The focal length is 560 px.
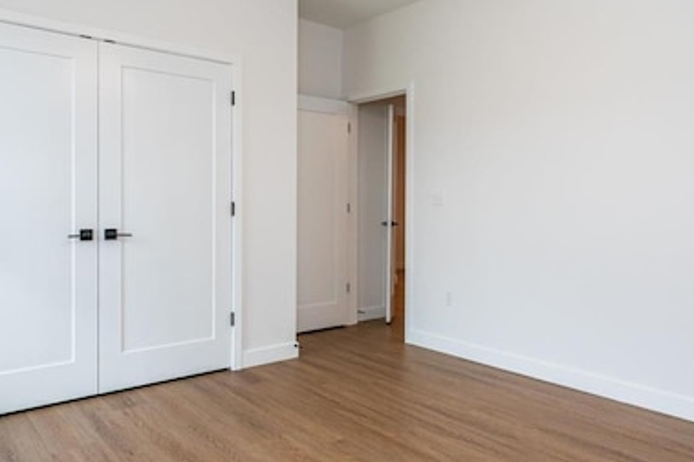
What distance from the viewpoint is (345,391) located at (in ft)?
12.0

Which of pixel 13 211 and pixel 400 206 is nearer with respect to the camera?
pixel 13 211

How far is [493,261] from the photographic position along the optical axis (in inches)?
164

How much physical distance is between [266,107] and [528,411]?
110 inches

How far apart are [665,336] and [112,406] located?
3273 millimetres

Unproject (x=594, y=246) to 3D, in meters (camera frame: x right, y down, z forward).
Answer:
(1.60, 0.10, 3.48)

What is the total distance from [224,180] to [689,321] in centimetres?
312

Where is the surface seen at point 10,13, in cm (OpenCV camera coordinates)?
(-186, -122, 323)

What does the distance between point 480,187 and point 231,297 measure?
6.66 ft

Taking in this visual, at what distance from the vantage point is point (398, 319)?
5.89 meters

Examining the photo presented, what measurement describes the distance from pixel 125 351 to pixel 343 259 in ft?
7.53

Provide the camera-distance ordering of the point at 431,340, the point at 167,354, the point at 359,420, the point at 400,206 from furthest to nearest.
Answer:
the point at 400,206 > the point at 431,340 > the point at 167,354 > the point at 359,420

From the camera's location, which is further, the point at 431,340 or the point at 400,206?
the point at 400,206

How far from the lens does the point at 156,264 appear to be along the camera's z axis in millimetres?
3847

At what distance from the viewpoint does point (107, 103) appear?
359cm

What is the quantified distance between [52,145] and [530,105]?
307 centimetres

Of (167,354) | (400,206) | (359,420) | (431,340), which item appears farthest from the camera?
(400,206)

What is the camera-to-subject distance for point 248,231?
13.8 feet

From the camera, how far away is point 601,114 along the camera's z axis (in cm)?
339

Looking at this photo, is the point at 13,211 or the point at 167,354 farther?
the point at 167,354

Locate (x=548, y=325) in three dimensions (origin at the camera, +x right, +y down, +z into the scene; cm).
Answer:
(140, 65, 377)

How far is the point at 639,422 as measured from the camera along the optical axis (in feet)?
9.96

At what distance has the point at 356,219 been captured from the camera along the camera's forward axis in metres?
5.64
